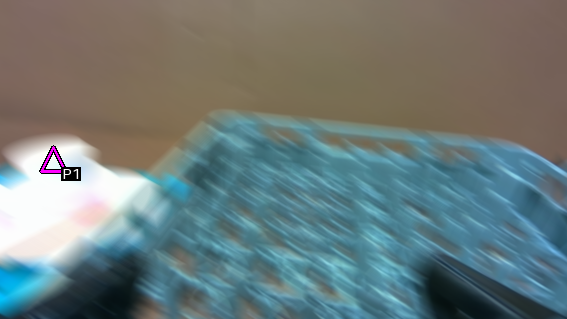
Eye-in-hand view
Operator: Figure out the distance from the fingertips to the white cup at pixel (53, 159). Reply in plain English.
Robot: Around 35.4 centimetres to the white cup at pixel (53, 159).
